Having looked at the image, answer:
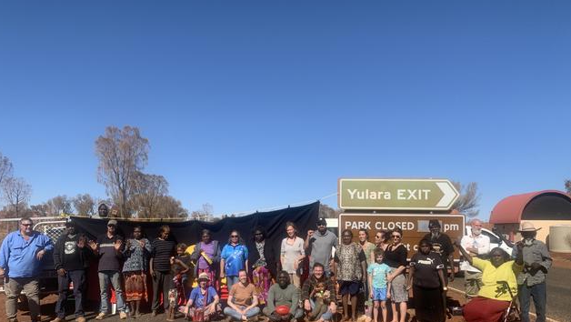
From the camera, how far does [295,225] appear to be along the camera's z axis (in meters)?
9.73

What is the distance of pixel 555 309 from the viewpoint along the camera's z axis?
9883mm

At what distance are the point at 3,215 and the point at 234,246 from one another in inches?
1688

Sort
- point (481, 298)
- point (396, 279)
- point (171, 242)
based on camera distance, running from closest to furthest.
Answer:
1. point (481, 298)
2. point (396, 279)
3. point (171, 242)

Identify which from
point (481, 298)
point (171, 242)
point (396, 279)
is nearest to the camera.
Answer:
point (481, 298)

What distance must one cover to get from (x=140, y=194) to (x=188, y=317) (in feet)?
113

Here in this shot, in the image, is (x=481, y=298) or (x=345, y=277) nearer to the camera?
(x=481, y=298)

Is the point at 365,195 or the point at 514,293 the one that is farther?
the point at 365,195

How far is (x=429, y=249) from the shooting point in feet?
24.8

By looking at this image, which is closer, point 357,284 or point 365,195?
point 357,284

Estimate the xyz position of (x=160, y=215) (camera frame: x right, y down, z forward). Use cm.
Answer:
(-852, 369, 2957)

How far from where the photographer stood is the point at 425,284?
734cm

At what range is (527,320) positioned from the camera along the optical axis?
23.7 feet

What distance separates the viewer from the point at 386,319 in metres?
8.18

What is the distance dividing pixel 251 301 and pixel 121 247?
285 cm

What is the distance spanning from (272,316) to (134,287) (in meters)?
2.87

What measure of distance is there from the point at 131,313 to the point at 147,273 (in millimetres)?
851

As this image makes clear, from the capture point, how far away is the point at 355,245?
8583 mm

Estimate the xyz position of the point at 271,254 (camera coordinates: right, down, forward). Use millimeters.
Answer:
(-307, 2033, 9468)

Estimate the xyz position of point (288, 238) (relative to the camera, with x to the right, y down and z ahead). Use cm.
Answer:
(7, 165, 921)

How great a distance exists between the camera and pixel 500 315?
20.9 ft

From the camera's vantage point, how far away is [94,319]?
8.47 meters

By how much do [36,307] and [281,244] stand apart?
15.9ft
